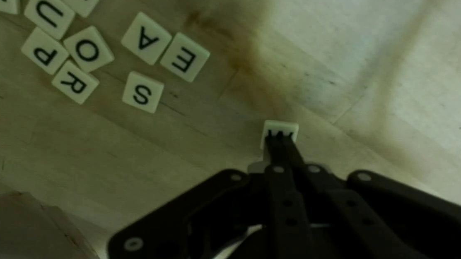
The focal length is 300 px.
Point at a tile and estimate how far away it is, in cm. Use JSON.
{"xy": [146, 39], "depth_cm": 14.7}
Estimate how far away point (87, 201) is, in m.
0.216
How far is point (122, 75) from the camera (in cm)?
16.1
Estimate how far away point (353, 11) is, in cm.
13.6
